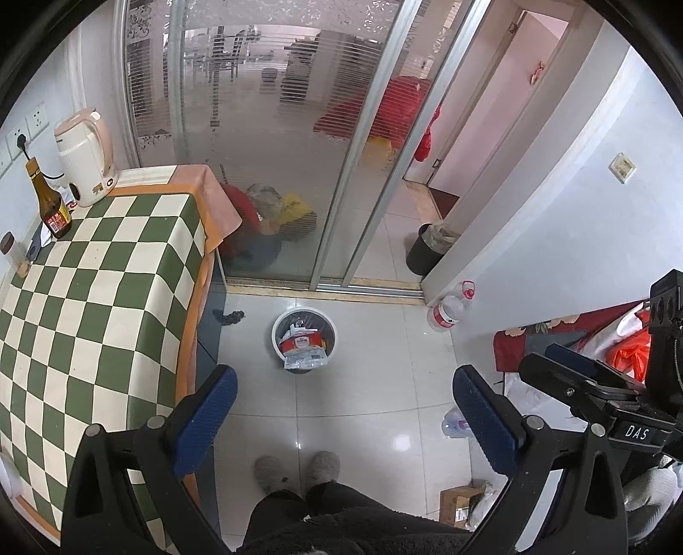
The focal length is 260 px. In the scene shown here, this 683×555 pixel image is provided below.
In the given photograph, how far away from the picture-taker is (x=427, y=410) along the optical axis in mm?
1165

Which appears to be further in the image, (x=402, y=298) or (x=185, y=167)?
(x=402, y=298)

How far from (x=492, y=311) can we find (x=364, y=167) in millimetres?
874

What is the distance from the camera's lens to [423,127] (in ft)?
2.08

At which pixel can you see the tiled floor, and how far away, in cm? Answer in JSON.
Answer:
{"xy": [375, 406], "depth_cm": 112.2}

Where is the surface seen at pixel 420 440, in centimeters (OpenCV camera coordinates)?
(37.5, 73.7, 107.5)

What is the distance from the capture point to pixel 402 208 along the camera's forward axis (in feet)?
6.27

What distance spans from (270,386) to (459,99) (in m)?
2.21

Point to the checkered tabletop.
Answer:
(86, 299)

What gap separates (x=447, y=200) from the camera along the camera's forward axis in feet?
7.16

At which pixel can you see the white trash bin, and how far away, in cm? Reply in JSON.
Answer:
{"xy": [305, 337], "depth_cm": 99.4}

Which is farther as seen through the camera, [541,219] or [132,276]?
[541,219]

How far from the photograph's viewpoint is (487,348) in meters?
1.10

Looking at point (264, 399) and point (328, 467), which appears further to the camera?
point (264, 399)

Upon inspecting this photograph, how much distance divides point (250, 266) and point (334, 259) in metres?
0.40

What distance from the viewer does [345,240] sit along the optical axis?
3.635 ft

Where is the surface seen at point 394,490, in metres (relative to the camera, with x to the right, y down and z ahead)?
(0.237, 0.931, 0.920)

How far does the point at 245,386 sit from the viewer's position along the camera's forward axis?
1.02 meters

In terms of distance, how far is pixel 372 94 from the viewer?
1.701 ft

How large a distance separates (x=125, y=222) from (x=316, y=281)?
36.80 inches
